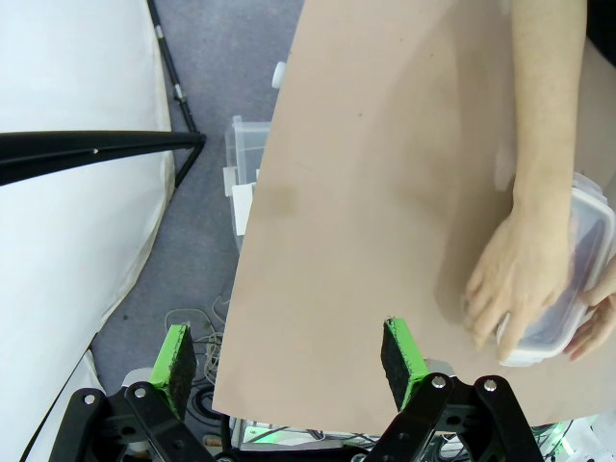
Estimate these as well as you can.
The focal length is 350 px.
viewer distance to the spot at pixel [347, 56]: 29.1 centimeters
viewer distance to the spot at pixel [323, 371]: 38.6 centimeters
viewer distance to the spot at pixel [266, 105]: 105.2 centimeters
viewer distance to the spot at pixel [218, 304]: 123.4 centimeters
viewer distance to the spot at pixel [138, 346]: 126.9 centimeters
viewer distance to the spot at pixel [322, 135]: 31.2 centimeters
